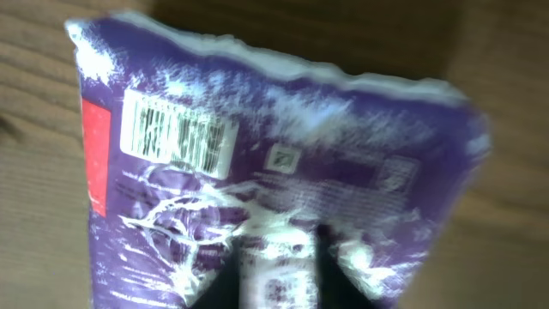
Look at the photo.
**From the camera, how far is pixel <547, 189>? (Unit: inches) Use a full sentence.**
Looking through the camera, pixel <547, 189> is about 5.6 inches away.

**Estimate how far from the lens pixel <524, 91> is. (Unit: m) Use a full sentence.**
The estimated depth of pixel <524, 91> from the camera is 0.123 metres.

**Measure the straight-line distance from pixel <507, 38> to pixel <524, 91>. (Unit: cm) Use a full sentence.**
The distance of pixel <507, 38> from pixel <524, 91> is about 2.7 centimetres.

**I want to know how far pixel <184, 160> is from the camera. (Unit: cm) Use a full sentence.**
The estimated depth of pixel <184, 160> from the camera is 8.2 centimetres.

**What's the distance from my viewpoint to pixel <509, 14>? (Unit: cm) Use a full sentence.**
The z-distance from the camera to pixel <509, 14> is 11.1 centimetres.

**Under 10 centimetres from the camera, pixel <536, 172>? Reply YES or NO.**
NO.

